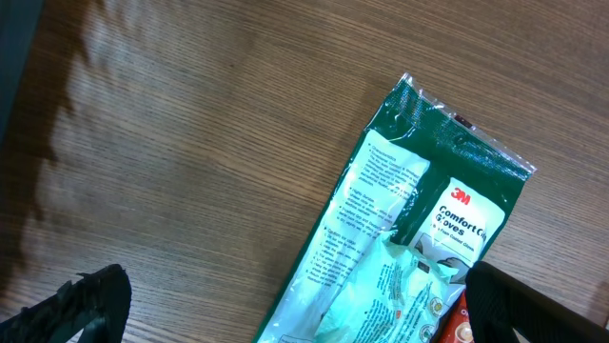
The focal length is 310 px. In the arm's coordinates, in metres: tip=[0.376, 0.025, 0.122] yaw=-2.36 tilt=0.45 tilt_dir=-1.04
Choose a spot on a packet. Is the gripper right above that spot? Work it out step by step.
Packet: pixel (428, 165)
Going straight down, the gripper lands at: (281, 213)
Error right in the image ~ 0.108 m
Error up in the image ~ 0.036 m
Image right, in the arm's axes = (cos(yaw), sin(yaw)) = (cos(-2.36), sin(-2.36)) = (-0.710, -0.704)
Image up, in the arm's axes = (-sin(yaw), cos(yaw)) = (0.704, -0.710)
Move = error right * image right + error up * image up = 0.108 * (-0.710, -0.704) + 0.036 * (0.704, -0.710) = (-0.051, -0.102) m
Goal = tip + move = (0.376, 0.025) + (-0.051, -0.102) = (0.325, -0.077) m
Length of the move = sqrt((-0.051)**2 + (-0.102)**2) = 0.114 m
Lined up (within 0.02 m)? 0.114 >= 0.02, so no
